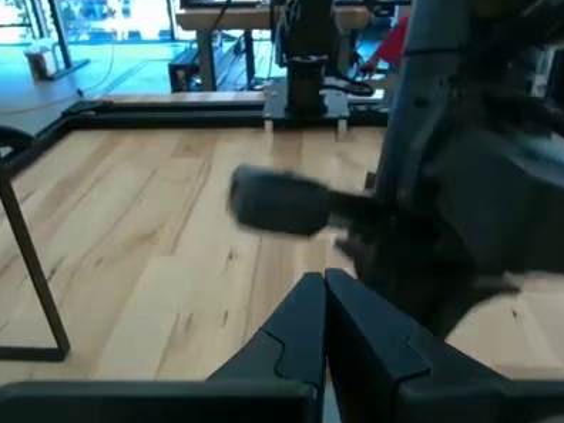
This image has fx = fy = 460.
Estimate how far from the lens the point at (111,123) is. Answer: 70.8 cm
Please report the distance between the lens and the point at (160,140). Answer: 65.9 cm
Give me the range from the camera to the point at (97,23). Answer: 368.6 cm
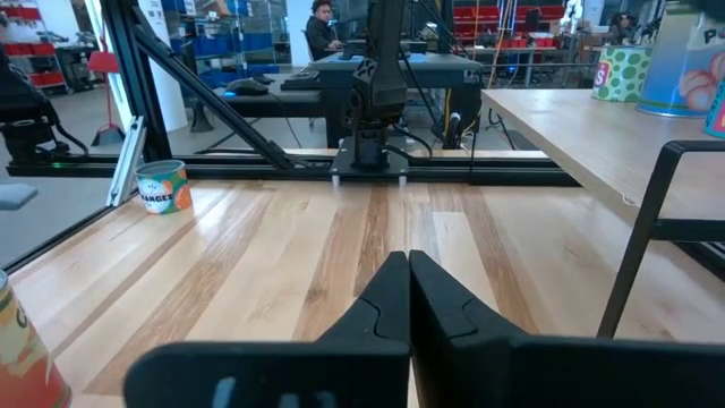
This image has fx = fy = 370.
Estimate how far from the lens the point at (261,292) is. Answer: 35.1 cm
Please report the distance between the lens and the point at (232,288). Answer: 35.8 cm
Give me the range from the camera to the point at (511,120). Answer: 37.0 cm
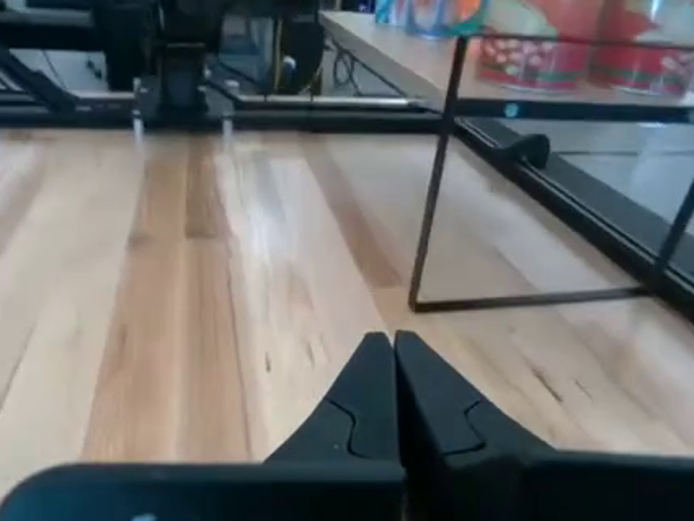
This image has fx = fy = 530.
Estimate how far from the lens the point at (17,250) is. Answer: 38.5 cm
Please report the distance between the lens and the point at (614,407). Answer: 30.5 cm
Give me the range from the camera to the point at (572,221). Answer: 51.1 cm
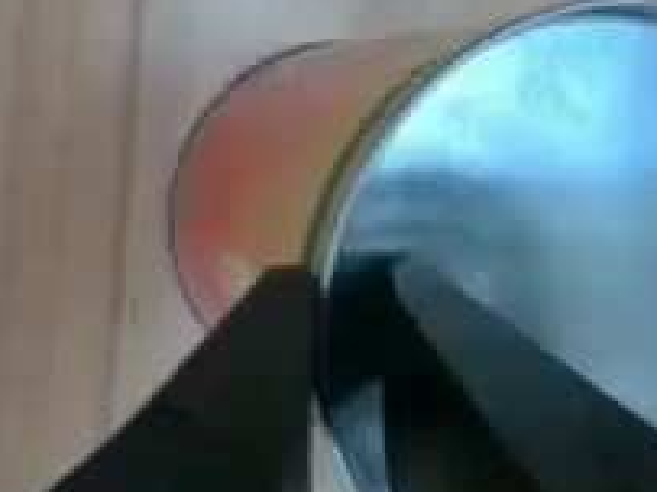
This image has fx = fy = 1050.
Estimate how far from the lens the point at (555,276) is. Answer: 12.2 cm
Please report the distance between the lens and the point at (474,147). Answer: 11.7 cm
Give me the range from the camera to the point at (645,66). Answer: 12.3 cm
